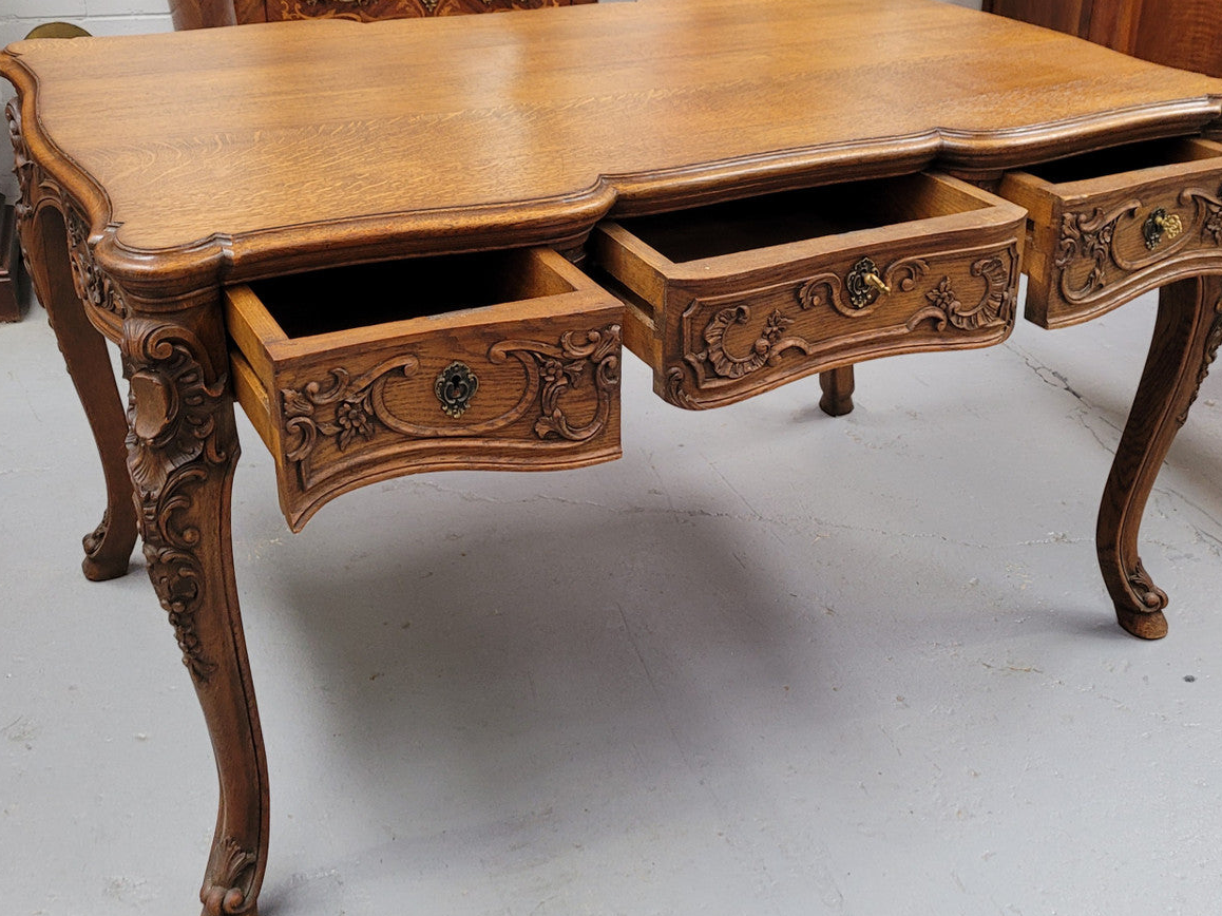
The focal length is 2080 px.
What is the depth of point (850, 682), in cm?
264.8
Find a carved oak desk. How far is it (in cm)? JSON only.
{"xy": [581, 239], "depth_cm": 217.6}
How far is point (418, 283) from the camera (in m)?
2.42
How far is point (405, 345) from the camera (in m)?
1.98
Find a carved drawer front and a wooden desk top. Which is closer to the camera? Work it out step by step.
Carved drawer front: pixel (808, 280), depth ≈ 214.8 cm
Wooden desk top: pixel (552, 123), depth ≈ 238.1 cm
Comparison: 214.8 < 238.1
Answer: carved drawer front
